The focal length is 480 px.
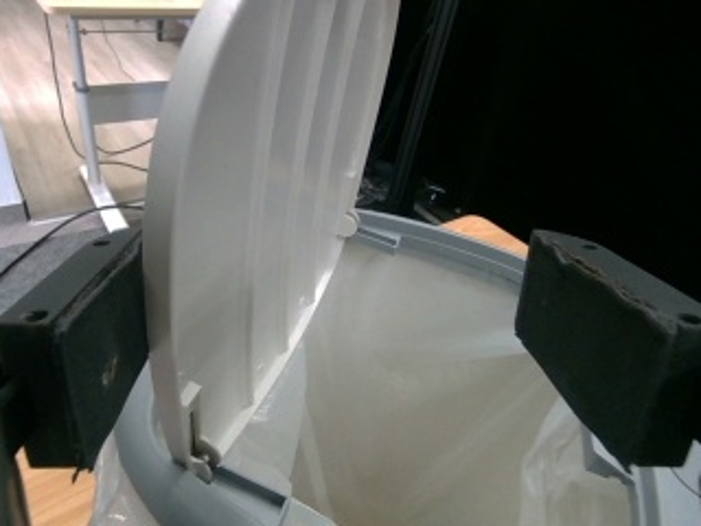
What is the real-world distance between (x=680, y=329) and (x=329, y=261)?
0.596 feet

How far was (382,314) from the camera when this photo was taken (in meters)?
0.281

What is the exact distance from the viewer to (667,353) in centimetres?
7.2

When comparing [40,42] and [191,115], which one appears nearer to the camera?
[191,115]

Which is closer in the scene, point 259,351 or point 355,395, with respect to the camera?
point 259,351

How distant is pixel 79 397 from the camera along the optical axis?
68mm

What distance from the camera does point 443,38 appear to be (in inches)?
62.10

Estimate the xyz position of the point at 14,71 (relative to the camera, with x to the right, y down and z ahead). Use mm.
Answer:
(-1877, -1073, 2481)

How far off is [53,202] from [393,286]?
68.10 inches

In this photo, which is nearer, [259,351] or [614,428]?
[614,428]

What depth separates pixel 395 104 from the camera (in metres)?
1.840

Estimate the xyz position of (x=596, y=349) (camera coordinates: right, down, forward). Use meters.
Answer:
(0.042, 0.015, 0.085)

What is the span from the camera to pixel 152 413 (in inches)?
5.28

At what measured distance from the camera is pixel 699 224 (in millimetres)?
1131

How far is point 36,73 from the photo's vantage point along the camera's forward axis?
8.200 feet

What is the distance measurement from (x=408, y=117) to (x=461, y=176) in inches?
11.45

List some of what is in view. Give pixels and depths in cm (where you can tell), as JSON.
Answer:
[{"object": "thin white bag", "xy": [426, 384], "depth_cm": 29.2}, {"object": "lid", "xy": [261, 198]}]

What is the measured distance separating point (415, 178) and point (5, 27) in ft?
10.222
